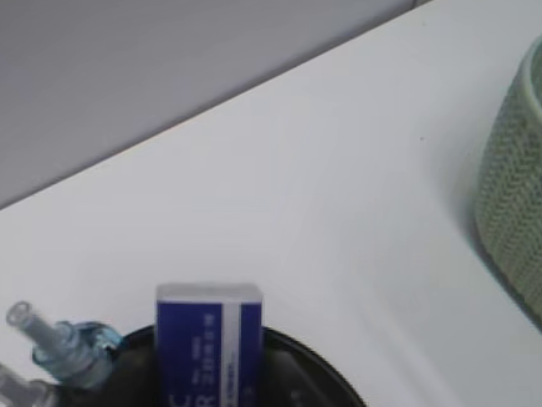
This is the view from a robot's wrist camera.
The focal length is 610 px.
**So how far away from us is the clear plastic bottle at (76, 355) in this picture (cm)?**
12.6 cm

